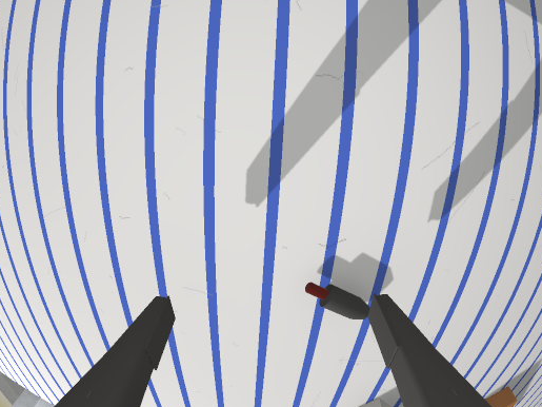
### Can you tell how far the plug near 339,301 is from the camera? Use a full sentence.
The photo places the plug near 339,301 at a depth of 121 millimetres.

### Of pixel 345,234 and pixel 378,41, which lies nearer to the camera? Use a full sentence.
In the comparison between pixel 345,234 and pixel 378,41, the closer to the camera is pixel 378,41.

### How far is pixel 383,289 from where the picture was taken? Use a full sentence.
Measured from the camera, pixel 383,289 is 132 millimetres away.

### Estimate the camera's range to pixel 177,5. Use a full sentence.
The depth of pixel 177,5 is 94 millimetres.

